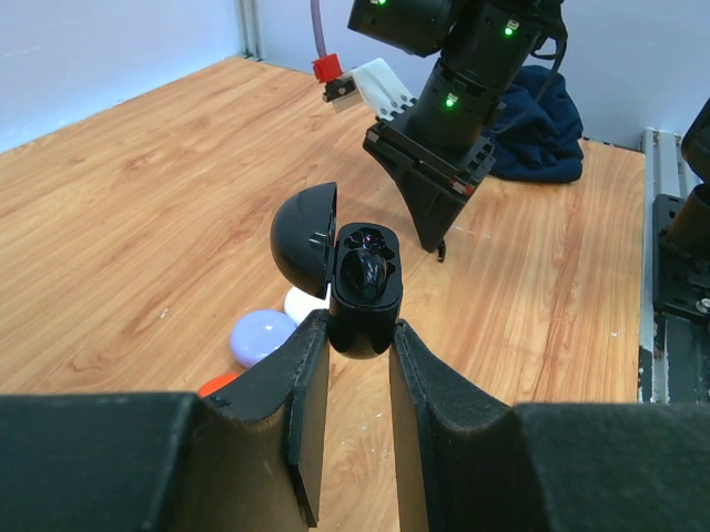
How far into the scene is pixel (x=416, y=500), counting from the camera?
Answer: I'd say 2.8 inches.
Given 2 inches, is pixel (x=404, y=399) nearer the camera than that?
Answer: no
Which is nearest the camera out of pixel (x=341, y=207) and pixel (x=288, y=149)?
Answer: Pixel (x=341, y=207) is nearer the lens.
